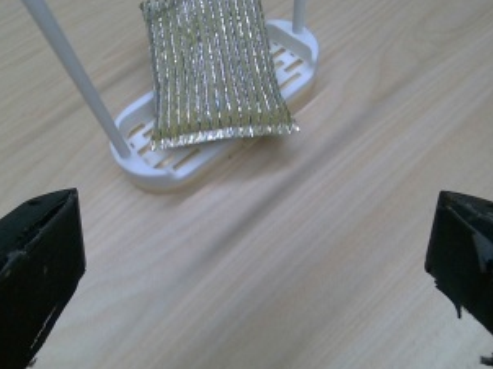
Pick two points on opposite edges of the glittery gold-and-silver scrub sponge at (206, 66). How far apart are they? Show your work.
Physical size: about 8.2 cm
Edge pixels: (153, 73), (271, 58)
Size in pixels = sqrt((271 - 153)^2 + (73 - 58)^2) = 119 px
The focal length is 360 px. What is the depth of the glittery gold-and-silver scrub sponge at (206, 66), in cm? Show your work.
Distance from the camera = focal length * physical size / size in pixels = 360 * 8.2 / 119 = 24.8 cm
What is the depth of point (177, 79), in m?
0.240
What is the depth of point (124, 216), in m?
0.239
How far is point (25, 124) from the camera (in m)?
0.285
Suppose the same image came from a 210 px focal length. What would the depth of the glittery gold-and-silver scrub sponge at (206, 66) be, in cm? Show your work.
Distance from the camera = focal length * physical size / size in pixels = 210 * 8.2 / 119 = 14.5 cm
